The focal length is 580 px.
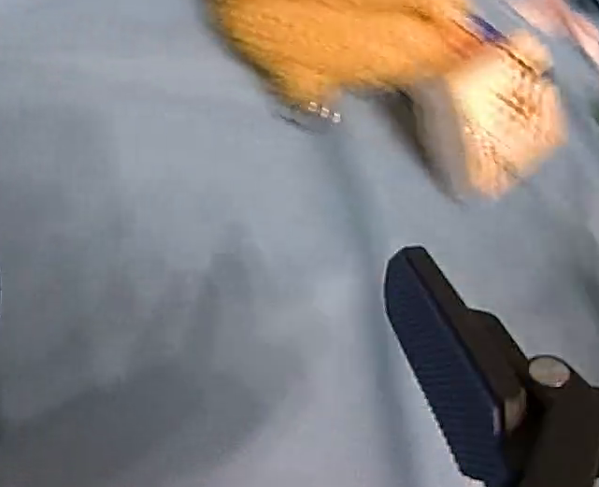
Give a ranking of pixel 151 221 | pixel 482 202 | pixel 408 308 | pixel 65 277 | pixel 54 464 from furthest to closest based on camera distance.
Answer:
pixel 482 202 > pixel 151 221 > pixel 65 277 > pixel 54 464 > pixel 408 308

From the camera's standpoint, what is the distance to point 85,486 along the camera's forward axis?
144 mm

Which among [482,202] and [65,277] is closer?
[65,277]

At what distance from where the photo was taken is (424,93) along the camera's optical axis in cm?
23.0

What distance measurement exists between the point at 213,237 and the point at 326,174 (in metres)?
0.057

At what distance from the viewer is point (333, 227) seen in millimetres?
216

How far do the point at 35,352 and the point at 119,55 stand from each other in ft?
0.430

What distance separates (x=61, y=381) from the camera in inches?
6.09

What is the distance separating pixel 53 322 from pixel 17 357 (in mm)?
16

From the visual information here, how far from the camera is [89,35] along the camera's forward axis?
221 millimetres

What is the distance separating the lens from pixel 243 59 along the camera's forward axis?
9.68 inches

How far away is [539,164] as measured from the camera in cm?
28.0

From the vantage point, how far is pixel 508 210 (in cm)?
25.5

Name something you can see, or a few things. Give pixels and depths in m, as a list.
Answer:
- tan plush toy (333, 10): 0.229 m
- light blue flowered sheet (8, 71): 0.196 m

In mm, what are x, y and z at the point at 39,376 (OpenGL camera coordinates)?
(-73, -42, -153)

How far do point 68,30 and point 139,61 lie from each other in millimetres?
35

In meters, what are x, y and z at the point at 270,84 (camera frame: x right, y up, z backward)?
(-0.012, 0.069, -0.244)

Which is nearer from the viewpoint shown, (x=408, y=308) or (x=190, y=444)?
(x=408, y=308)
